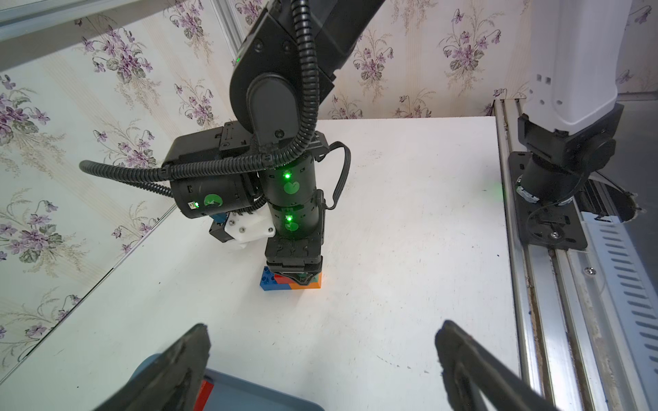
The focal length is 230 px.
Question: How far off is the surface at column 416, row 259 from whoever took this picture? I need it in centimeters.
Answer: 35.6 centimeters

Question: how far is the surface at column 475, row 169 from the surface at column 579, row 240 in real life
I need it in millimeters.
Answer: 183 millimeters

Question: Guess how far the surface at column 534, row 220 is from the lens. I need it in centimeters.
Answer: 34.3 centimeters

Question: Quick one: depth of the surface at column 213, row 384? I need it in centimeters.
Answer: 30.0 centimeters

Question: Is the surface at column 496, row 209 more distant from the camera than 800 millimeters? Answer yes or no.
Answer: no

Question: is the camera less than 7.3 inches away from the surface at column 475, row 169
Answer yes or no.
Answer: no

